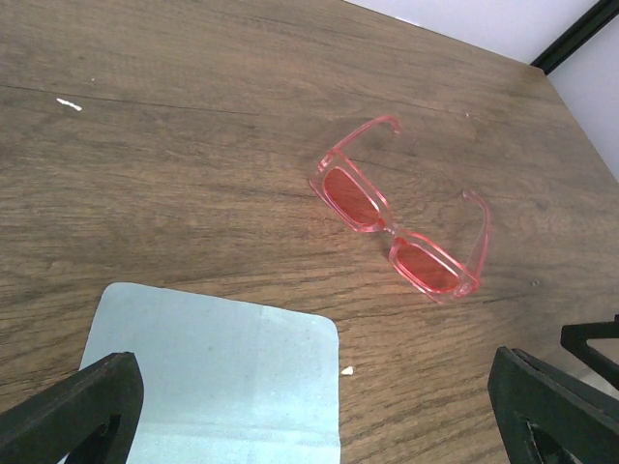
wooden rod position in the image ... no wooden rod visible
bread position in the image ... not found
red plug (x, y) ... not found
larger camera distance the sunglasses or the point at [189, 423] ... the sunglasses
